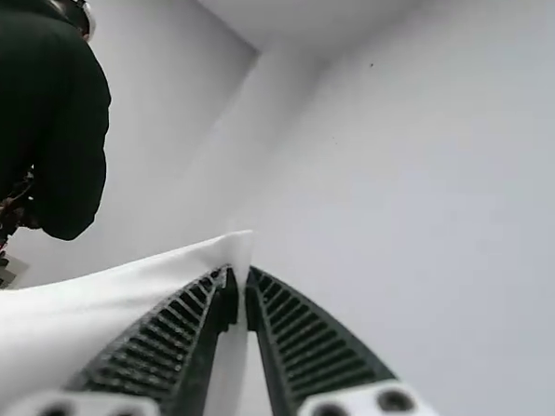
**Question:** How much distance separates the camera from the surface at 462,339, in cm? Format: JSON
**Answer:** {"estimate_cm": 60.1}

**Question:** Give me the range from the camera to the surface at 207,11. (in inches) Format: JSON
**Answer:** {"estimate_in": 71.7}

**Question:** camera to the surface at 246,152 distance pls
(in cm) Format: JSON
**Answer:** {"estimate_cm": 177.2}

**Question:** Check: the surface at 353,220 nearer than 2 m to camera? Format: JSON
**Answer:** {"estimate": true}

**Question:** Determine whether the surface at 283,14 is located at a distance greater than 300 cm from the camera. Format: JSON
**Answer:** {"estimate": false}

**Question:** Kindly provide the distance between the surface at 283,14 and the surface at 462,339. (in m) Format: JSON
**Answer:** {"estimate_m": 1.441}

